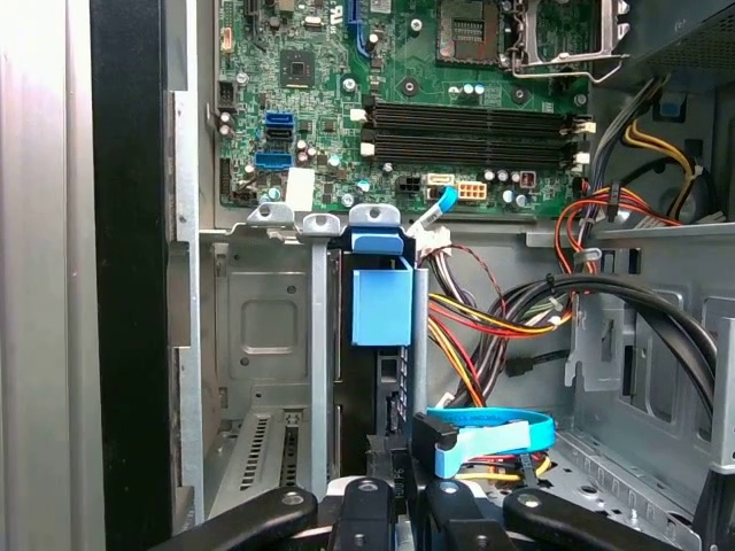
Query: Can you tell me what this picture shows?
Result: It looks down into an open desktop computer case with a green circuit board, bundles of coloured wires and metal drive bays, with black gripper fingers at the bottom edge.
Query: Which is closer: the point @ (381, 309), the spot at pixel (124, 113)?
Result: the spot at pixel (124, 113)
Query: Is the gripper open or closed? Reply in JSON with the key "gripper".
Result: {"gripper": "closed"}
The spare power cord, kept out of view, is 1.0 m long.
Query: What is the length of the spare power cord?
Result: 1.0 m
Query: Estimate the distance from the camera to the spot at pixel (374, 394). Roughly is fine.
Result: ~16 centimetres
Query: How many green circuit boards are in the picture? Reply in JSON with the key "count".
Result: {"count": 1}
